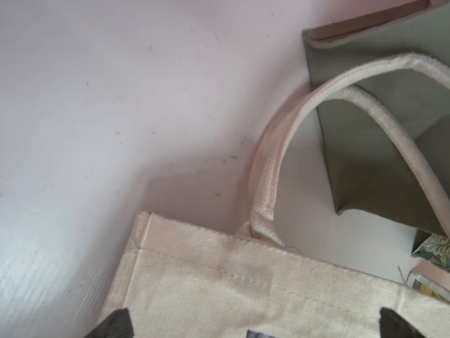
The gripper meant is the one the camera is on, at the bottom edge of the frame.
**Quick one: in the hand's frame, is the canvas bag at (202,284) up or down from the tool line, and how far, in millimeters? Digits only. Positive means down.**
48

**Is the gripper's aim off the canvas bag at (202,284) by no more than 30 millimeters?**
No

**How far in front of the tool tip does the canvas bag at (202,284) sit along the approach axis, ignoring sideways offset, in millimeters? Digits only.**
61

